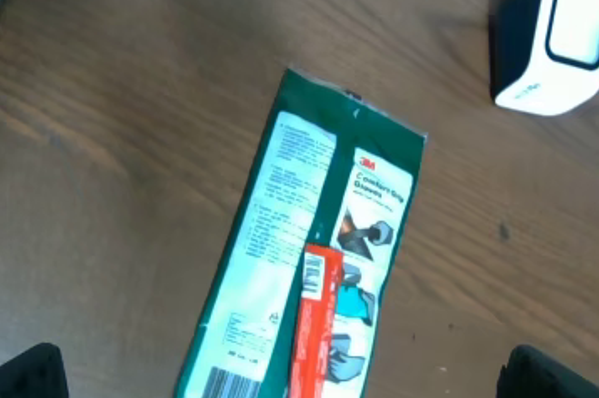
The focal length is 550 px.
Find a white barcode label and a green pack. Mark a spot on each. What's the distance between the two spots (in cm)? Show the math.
White barcode label: at (231, 390), depth ~ 36.7 cm
Green pack: at (335, 166), depth ~ 43.1 cm
Difference in the image plane ~ 17.2 cm
Depth difference = 43.1 - 36.7 = 6.4 cm
Total distance = sqrt(difference in the image plane**2 + depth difference**2) = sqrt(17.2**2 + 6.4**2) = 18.4 cm
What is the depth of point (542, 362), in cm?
8.4
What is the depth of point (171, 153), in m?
0.396
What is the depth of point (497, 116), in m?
0.518
